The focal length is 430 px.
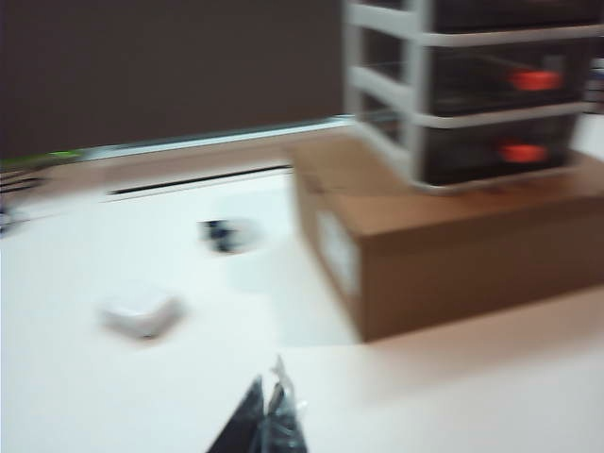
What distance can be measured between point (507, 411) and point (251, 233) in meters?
0.278

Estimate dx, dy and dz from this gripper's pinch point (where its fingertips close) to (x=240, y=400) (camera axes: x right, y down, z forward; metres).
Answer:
(-0.035, 0.071, 0.175)

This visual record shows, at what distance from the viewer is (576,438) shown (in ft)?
0.779

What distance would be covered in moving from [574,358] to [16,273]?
464 mm

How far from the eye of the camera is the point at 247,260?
1.313ft

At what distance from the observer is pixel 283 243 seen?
1.391 ft

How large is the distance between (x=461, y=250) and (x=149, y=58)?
1.691 feet

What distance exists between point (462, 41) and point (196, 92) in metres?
0.477

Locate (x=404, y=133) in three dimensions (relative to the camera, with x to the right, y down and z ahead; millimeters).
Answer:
(69, -69, 313)

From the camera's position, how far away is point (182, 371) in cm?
29.2

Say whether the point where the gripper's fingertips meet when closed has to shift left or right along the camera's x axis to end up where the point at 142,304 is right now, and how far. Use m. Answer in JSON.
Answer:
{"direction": "left", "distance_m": 0.118}

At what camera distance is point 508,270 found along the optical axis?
0.312 m

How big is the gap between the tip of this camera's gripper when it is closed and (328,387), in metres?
0.192

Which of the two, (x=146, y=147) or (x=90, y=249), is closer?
(x=90, y=249)

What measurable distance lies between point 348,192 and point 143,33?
0.440 m

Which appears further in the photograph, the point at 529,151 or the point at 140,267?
the point at 140,267

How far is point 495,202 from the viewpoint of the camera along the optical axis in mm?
293

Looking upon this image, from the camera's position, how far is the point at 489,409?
0.257m

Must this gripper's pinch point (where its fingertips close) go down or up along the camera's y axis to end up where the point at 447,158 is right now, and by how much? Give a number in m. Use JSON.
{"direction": "up", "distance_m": 0.086}

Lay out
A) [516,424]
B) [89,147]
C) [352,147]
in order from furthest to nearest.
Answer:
[89,147] → [352,147] → [516,424]

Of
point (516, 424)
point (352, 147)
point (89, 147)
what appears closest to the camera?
point (516, 424)

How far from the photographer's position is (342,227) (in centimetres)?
28.7

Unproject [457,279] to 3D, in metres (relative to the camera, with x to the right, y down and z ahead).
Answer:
(0.104, 0.037, 0.303)

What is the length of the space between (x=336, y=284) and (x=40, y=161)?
529 mm

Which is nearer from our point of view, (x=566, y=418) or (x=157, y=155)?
(x=566, y=418)

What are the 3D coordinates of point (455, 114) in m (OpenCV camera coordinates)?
(0.095, -0.074, 0.281)

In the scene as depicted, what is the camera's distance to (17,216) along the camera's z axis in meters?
0.497
